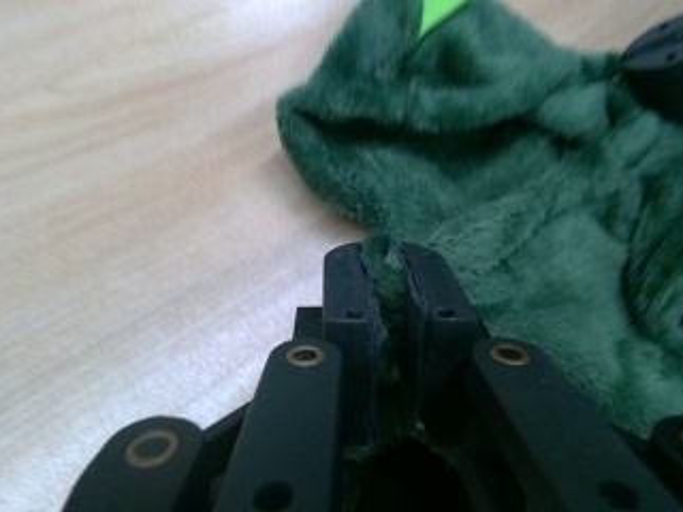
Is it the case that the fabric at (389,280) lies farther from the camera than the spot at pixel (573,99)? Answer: no
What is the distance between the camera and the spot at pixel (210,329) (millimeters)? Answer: ~115 mm
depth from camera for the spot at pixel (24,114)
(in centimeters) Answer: ~13.1 cm
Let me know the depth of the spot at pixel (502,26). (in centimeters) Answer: ~12.4 cm
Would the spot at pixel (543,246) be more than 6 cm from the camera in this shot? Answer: yes
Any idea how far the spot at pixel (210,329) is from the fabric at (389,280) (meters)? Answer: ~0.050 m
